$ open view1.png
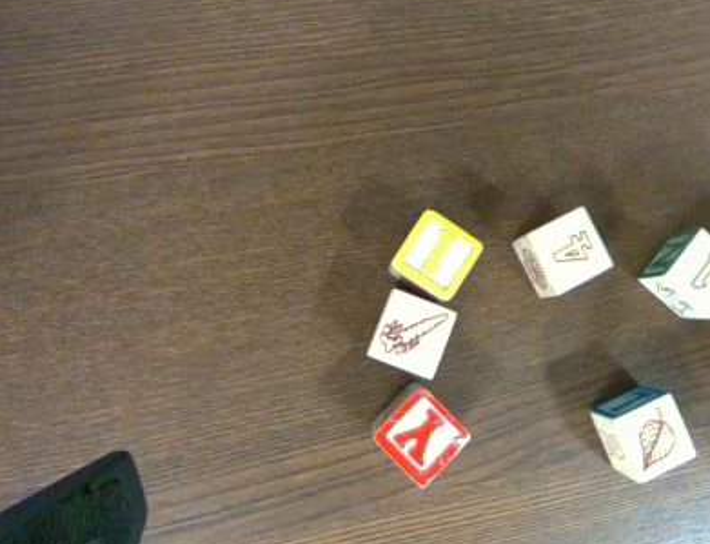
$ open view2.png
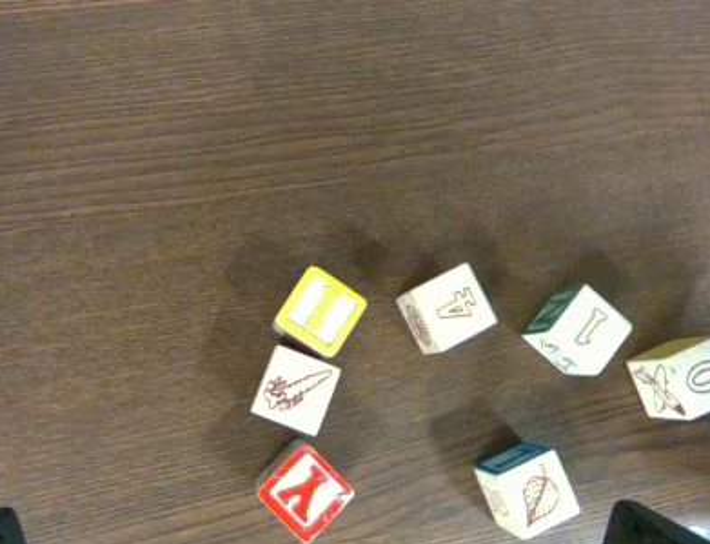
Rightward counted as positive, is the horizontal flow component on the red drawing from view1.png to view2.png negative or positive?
Negative.
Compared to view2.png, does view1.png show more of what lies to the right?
No.
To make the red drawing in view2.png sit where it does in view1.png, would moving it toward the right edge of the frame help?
Yes.
